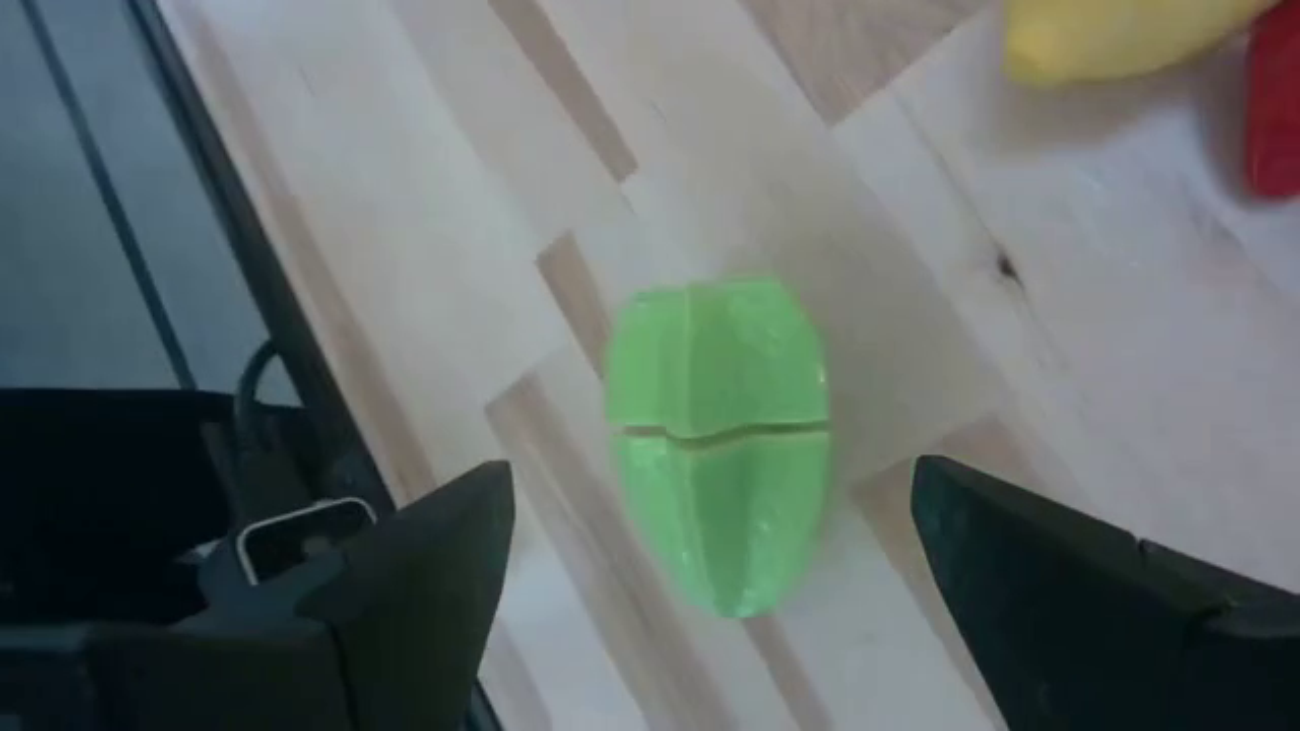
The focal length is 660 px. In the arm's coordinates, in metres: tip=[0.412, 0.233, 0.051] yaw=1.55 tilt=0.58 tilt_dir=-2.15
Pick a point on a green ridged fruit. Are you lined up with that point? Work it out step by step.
Green ridged fruit: at (724, 447)
Going straight down, the gripper lands at: (772, 453)
Gap right in the image ≈ -0.009 m
Gap up in the image ≈ 0.002 m
Image right, in the arm's axes = (cos(yaw), sin(yaw)) = (cos(1.55), sin(1.55)) = (0.021, 1.000)
Image up, in the arm's axes = (-sin(yaw), cos(yaw)) = (-1.000, 0.021)
Move = gap right · image right + gap up · image up = -0.009 · (0.021, 1.000) + 0.002 · (-1.000, 0.021) = (-0.002, -0.009) m
New position = tip + move = (0.412, 0.233) + (-0.002, -0.009) = (0.410, 0.224) m
Distance to move = √((-0.002)² + (-0.009)²) = 0.009 m
Lined up (within 0.02 m)? 0.009 < 0.02, so yes
